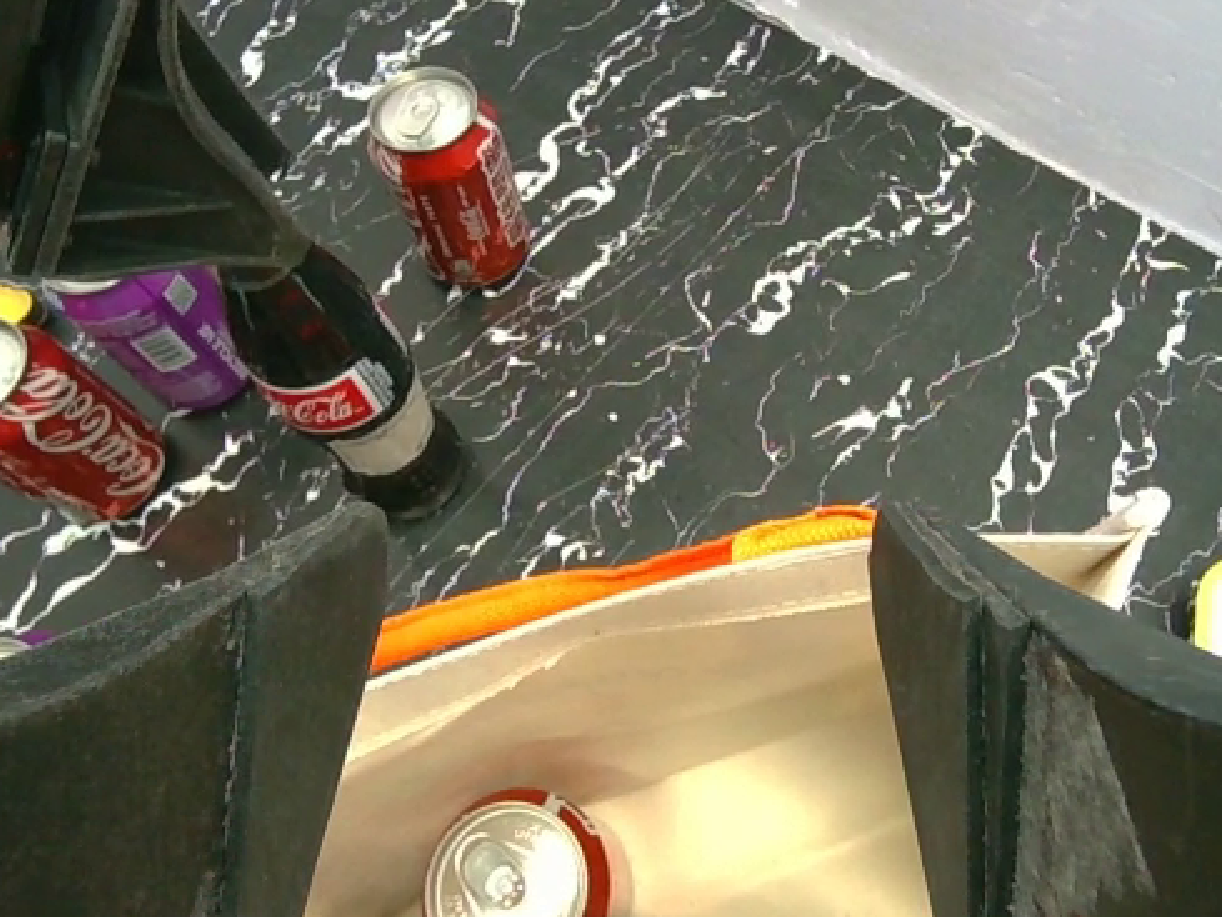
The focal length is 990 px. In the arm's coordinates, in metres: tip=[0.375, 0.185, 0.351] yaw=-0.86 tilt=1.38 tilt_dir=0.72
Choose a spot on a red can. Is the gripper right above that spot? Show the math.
Red can: at (521, 888)
Where the gripper would land: (693, 799)
Offset right in the picture ≈ -0.055 m
Offset up in the picture ≈ -0.040 m
Picture right, in the arm's axes = (cos(yaw), sin(yaw)) = (cos(-0.86), sin(-0.86)) = (0.652, -0.758)
Picture up, in the arm's axes = (-sin(yaw), cos(yaw)) = (0.758, 0.652)
Move = offset right × picture right + offset up × picture up = -0.055 × (0.652, -0.758) + (-0.040) × (0.758, 0.652) = (-0.066, 0.016) m
New position = tip + move = (0.375, 0.185) + (-0.066, 0.016) = (0.309, 0.201) m
Length of the move = √((-0.066)² + 0.016²) = 0.068 m
Lined up (within 0.02 m)? 0.068 ≥ 0.02, so no
